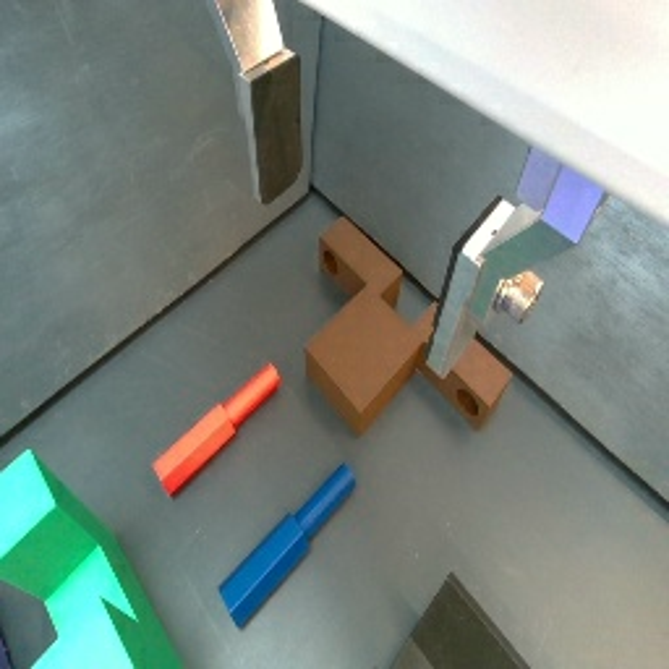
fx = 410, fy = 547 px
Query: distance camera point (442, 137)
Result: 30.8 cm.
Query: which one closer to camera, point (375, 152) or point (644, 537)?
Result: Point (644, 537).
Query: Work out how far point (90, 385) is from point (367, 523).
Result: 23.3 cm.
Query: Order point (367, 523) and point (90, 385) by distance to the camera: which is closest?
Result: Point (367, 523).
